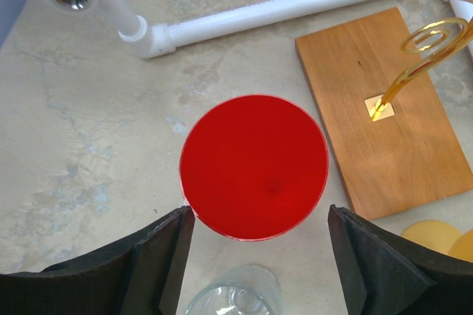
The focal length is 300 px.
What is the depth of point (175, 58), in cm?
37.2
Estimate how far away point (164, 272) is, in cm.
10.9
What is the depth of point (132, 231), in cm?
33.4
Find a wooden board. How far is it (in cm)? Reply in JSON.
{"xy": [402, 166], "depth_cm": 29.8}
